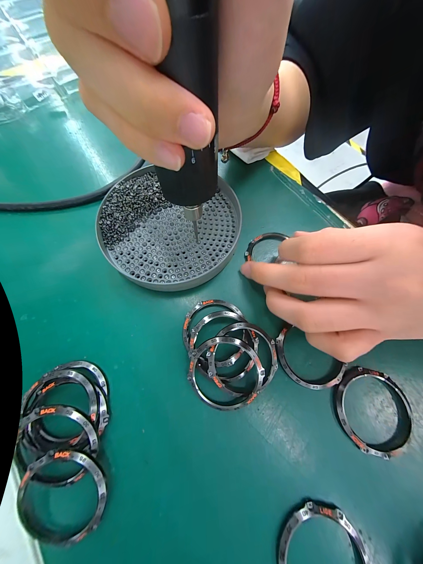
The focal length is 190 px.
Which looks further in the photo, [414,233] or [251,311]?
[251,311]

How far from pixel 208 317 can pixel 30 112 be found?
0.316 metres

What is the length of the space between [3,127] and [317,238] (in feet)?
1.151

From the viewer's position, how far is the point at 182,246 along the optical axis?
0.153m

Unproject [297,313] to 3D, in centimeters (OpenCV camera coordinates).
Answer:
(5.0, 1.8, 10.7)

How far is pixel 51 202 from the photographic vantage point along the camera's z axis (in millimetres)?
168

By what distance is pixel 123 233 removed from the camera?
0.505ft

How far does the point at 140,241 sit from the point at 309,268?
0.415 feet

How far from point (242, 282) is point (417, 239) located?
98mm

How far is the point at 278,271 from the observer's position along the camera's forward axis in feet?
0.387

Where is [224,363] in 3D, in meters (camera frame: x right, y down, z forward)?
(0.009, 0.056, 0.129)

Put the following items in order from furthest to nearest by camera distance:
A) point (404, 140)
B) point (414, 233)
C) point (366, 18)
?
point (404, 140) → point (366, 18) → point (414, 233)

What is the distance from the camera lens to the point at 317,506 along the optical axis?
10.4cm

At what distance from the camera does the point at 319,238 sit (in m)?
0.103

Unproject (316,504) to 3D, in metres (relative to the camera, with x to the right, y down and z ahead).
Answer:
(0.060, 0.126, 0.105)

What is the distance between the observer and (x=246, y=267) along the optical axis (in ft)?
0.473

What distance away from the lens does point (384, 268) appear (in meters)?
0.090

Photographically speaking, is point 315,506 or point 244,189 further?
point 244,189

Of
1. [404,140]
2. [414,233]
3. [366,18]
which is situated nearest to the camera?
[414,233]

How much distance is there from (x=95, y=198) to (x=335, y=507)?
281mm

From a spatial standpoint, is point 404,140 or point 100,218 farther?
point 404,140

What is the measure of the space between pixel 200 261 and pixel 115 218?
3.13 inches

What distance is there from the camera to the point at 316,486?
11.7 cm
